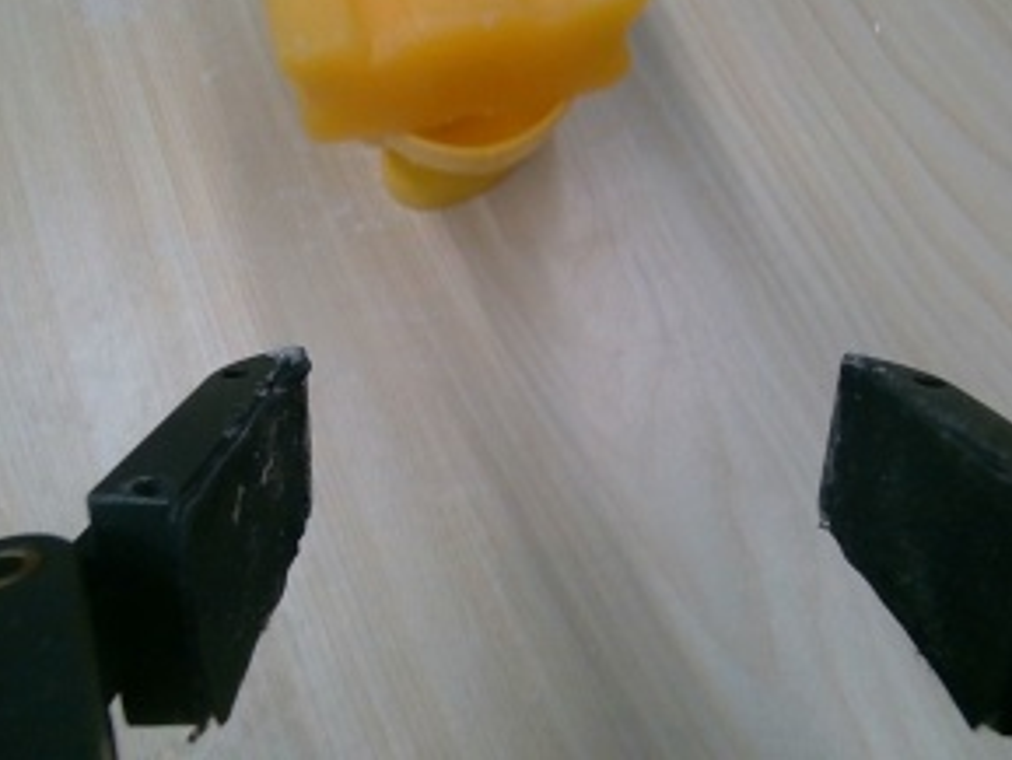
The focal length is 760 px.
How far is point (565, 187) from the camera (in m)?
0.22
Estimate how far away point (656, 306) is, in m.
0.21
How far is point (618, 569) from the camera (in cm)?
18.8
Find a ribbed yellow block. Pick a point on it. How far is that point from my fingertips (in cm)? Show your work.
Where the fingertips would meet: at (552, 383), depth ≈ 11.2 cm
Ribbed yellow block: at (449, 19), depth ≈ 13.9 cm
Forward = object depth − fingertip depth = 13.9 − 11.2 = 2.7 cm
Right of the fingertips ≈ -1.7 cm
Down from the fingertips ≈ -6.5 cm
Total distance = √(forward² + right² + down²) = √(2.7² + (-1.7)² + (-6.5)²) = 7.2 cm
